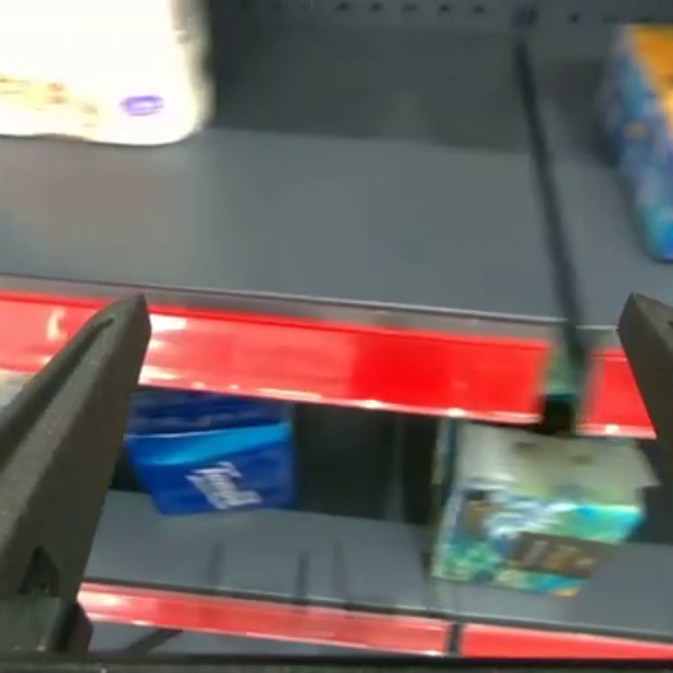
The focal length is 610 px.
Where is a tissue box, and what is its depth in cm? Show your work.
Location: (546, 492)
Edges: (445, 501), (638, 523)
Span in the image = √((638 - 445)² + (523 - 501)²) = 194 px
True span ≈ 14.3 cm
Distance = focal length × true span / span in the image = 610 × 14.3 / 194 = 45.0 cm
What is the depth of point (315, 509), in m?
0.66
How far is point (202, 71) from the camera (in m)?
0.36
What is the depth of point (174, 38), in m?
0.32
